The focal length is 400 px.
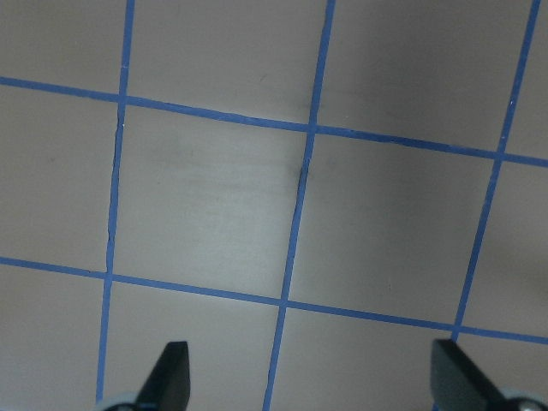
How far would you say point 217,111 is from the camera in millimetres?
499

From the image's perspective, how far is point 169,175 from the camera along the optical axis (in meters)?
0.514

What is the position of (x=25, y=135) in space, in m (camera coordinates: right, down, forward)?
(-0.325, -0.089, 0.508)

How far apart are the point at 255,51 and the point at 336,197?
208mm

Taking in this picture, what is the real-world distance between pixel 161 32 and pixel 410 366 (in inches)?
21.73

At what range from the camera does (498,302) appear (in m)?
0.538

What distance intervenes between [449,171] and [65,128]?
49.5cm

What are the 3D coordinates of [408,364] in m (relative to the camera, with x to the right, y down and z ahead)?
(0.183, 0.224, 0.556)

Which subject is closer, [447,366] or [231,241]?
[447,366]

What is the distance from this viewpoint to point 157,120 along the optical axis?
0.502 metres

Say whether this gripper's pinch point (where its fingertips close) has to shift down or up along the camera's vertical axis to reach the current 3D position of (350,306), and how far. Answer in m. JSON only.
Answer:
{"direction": "down", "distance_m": 0.081}

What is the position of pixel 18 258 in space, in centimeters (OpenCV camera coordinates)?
(-35.4, 7.3, 53.8)

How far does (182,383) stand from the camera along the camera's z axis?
137 millimetres

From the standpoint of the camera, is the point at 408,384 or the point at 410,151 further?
the point at 408,384

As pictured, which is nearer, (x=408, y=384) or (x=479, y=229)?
(x=479, y=229)

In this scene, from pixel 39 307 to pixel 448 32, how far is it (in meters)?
0.647

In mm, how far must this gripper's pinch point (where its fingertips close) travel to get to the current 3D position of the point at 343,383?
455

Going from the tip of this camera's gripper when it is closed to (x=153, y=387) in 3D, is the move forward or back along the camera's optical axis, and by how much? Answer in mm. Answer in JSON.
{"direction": "back", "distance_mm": 46}

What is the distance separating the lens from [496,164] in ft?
1.655

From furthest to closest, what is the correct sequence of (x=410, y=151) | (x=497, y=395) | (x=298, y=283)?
(x=298, y=283)
(x=410, y=151)
(x=497, y=395)

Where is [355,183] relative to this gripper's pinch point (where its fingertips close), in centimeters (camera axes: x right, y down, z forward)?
(8.9, -8.6, 35.2)

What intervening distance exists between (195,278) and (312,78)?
304mm

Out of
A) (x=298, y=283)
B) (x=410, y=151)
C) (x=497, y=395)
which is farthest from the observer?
(x=298, y=283)

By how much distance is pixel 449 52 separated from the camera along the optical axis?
0.481 m

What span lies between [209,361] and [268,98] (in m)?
0.372

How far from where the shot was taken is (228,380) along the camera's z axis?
56.6 cm

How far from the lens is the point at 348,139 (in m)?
0.502
